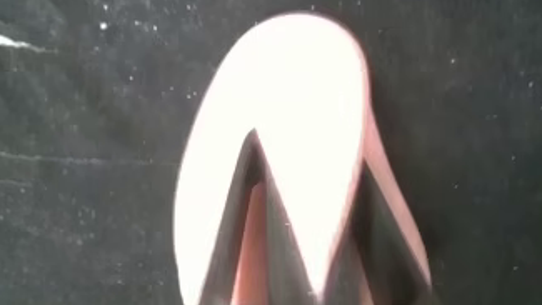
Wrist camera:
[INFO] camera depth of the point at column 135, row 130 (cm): 14.6
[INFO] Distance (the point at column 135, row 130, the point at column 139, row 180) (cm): 1.4
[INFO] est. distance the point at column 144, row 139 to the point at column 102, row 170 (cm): 1.5
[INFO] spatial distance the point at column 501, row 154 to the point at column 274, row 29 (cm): 6.7
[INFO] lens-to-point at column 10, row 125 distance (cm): 14.7
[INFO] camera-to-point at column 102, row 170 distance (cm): 15.0
